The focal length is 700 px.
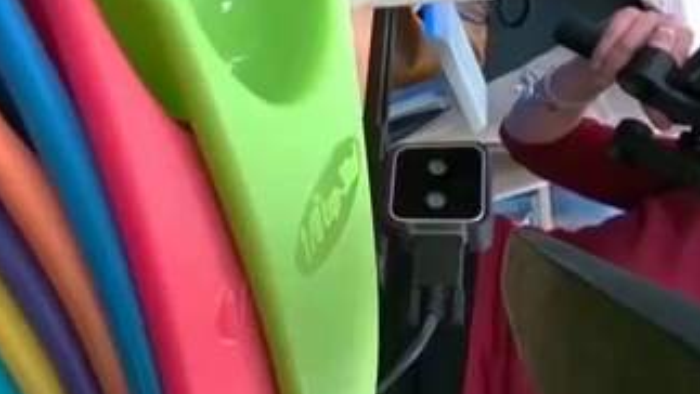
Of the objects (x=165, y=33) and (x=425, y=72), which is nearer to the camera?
(x=165, y=33)

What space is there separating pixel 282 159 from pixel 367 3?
0.12 m

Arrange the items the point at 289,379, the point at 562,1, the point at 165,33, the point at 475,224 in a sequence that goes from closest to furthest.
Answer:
1. the point at 165,33
2. the point at 289,379
3. the point at 475,224
4. the point at 562,1

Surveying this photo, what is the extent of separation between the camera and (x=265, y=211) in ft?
0.20

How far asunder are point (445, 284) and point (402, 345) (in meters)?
0.03

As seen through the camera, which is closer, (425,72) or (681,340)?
(681,340)

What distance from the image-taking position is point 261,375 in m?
0.07

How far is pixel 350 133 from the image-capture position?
0.09 metres

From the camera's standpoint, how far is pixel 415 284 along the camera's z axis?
327 mm

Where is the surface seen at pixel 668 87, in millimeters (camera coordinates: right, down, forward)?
(245, -87, 585)

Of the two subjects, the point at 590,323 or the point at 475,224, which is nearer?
the point at 590,323

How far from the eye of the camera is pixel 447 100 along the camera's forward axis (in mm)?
1102

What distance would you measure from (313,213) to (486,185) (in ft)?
0.89

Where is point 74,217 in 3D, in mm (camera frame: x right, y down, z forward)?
(-20, 2, 48)

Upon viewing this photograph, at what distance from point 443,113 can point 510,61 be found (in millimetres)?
180

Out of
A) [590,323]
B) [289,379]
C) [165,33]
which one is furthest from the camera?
[590,323]

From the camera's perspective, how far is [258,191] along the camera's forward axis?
0.198 ft

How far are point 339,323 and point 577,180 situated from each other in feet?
2.32

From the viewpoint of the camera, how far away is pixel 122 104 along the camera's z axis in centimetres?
4.6

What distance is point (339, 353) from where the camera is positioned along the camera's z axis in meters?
0.08

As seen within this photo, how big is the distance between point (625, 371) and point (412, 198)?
0.25 m

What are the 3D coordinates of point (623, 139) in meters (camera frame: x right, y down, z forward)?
(0.230, -0.051, 0.643)

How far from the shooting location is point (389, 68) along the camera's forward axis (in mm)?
406
